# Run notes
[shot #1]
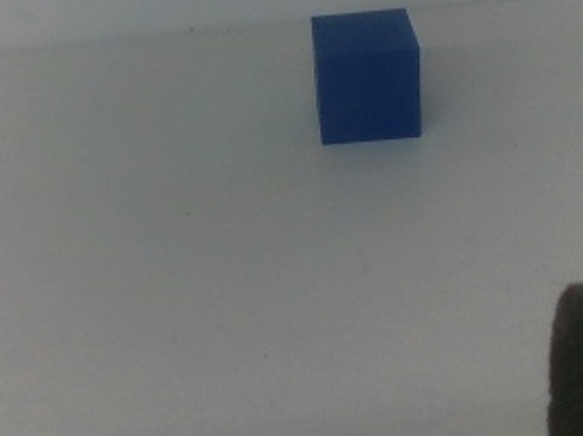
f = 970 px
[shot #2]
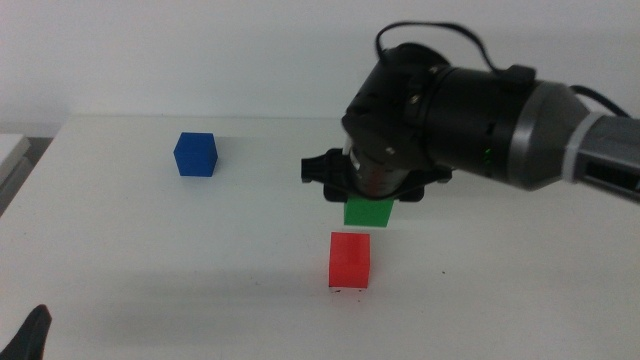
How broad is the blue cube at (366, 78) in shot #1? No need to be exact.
53 mm
